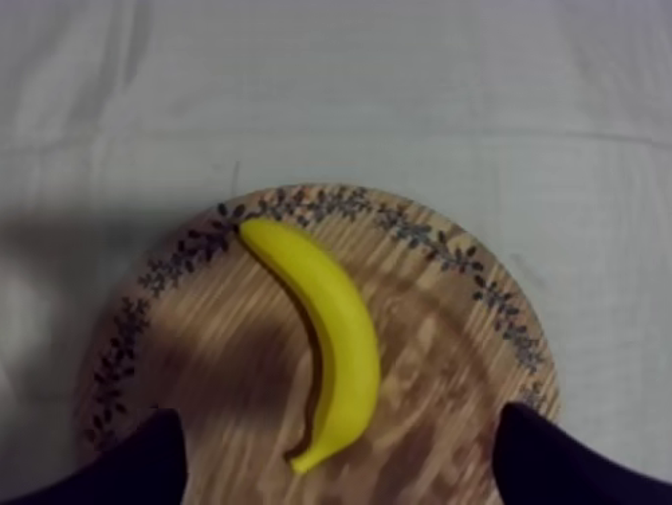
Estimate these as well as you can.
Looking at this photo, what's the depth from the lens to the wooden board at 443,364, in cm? About 34.4 centimeters
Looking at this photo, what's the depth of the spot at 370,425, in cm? About 33.4 centimeters
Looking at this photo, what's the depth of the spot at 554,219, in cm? About 37.5 centimeters
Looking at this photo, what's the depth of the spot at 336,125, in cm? About 37.0 centimeters
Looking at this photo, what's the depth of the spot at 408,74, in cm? About 38.1 centimeters
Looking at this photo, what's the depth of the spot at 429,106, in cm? About 37.8 centimeters
